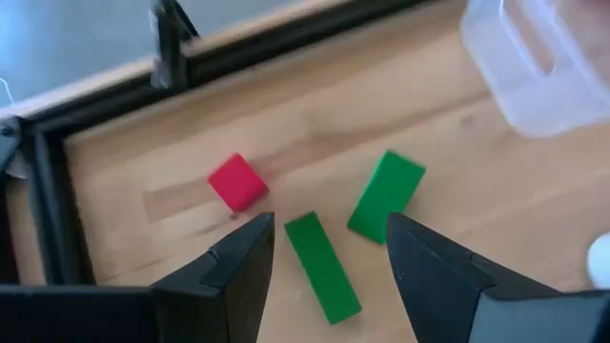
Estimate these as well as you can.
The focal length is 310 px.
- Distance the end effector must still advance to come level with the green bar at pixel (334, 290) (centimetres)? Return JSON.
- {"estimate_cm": 7.9}
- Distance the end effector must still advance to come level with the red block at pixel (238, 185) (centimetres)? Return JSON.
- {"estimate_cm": 10.1}
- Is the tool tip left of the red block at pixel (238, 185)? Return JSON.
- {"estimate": false}
